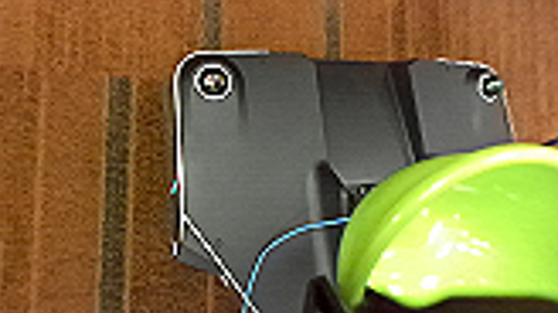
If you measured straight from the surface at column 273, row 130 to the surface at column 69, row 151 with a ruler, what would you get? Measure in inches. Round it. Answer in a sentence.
Going straight from the surface at column 273, row 130 to the surface at column 69, row 151 covers 19 inches.
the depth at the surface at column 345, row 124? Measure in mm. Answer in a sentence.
In this image, the depth of the surface at column 345, row 124 is roughly 554 millimeters.
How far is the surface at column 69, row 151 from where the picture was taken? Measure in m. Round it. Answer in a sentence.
The surface at column 69, row 151 has a depth from the camera of 0.66 meters.
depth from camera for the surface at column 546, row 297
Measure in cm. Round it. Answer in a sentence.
Relative to the camera, the surface at column 546, row 297 sits at a depth of 13 centimeters.
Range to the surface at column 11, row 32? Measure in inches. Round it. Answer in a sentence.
The distance from the camera to the surface at column 11, row 32 is 25 inches.
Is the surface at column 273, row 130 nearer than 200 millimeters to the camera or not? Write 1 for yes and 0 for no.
0
